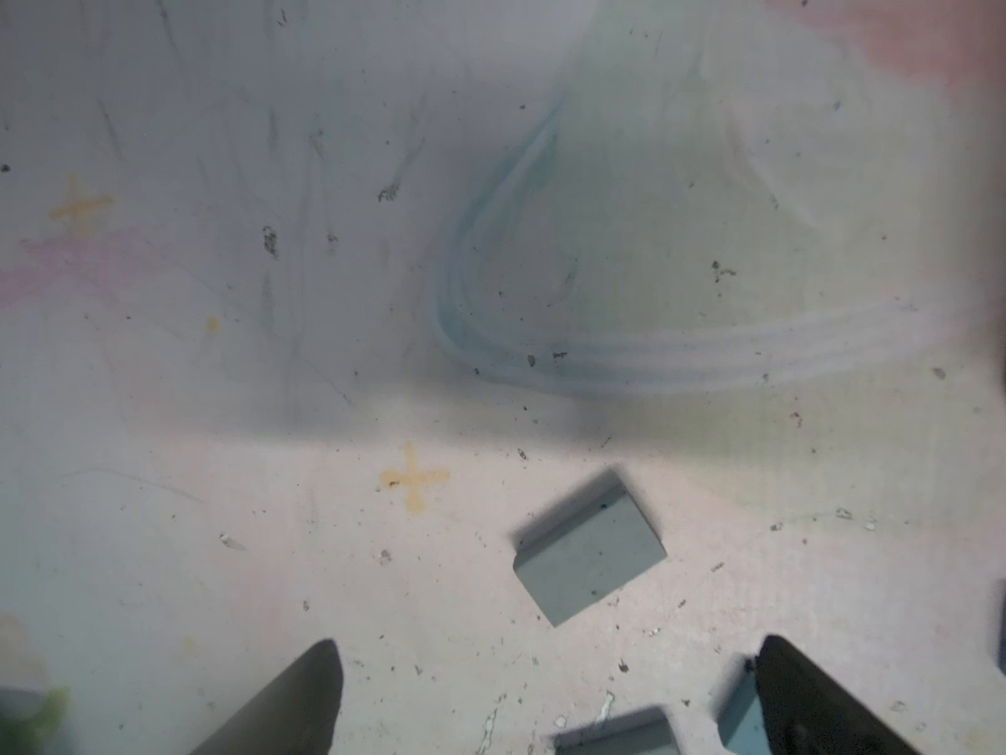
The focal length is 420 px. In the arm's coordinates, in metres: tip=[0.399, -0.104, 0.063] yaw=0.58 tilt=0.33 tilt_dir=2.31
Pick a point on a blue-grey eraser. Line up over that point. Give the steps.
Blue-grey eraser: pixel (602, 546)
Where the gripper would land: (555, 554)
Gap right in the image ≈ 0.015 m
Gap up in the image ≈ 0.003 m
Image right, in the arm's axes = (cos(yaw), sin(yaw)) = (cos(0.58), sin(0.58)) = (0.836, 0.548)
Image up, in the arm's axes = (-sin(yaw), cos(yaw)) = (-0.548, 0.836)
Move = gap right · image right + gap up · image up = 0.015 · (0.836, 0.548) + 0.003 · (-0.548, 0.836) = (0.011, 0.011) m
Target = tip + move = (0.399, -0.104) + (0.011, 0.011) = (0.410, -0.093) m
Length of the move = √(0.011² + 0.011²) = 0.016 m
Lined up to begin with (within 0.02 m)? 0.016 < 0.02, so yes
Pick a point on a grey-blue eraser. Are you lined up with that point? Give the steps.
Grey-blue eraser: pixel (740, 721)
Where the gripper would land: (555, 554)
Gap right in the image ≈ 0.062 m
Gap up in the image ≈ -0.054 m
Image right, in the arm's axes = (cos(yaw), sin(yaw)) = (cos(0.58), sin(0.58)) = (0.836, 0.548)
Image up, in the arm's axes = (-sin(yaw), cos(yaw)) = (-0.548, 0.836)
Move = gap right · image right + gap up · image up = 0.062 · (0.836, 0.548) + (-0.054) · (-0.548, 0.836) = (0.081, -0.011) m
Target = tip + move = (0.399, -0.104) + (0.081, -0.011) = (0.480, -0.115) m
Length of the move = √(0.081² + (-0.011)²) = 0.082 m
Lined up (within 0.02 m)? 0.082 ≥ 0.02, so no
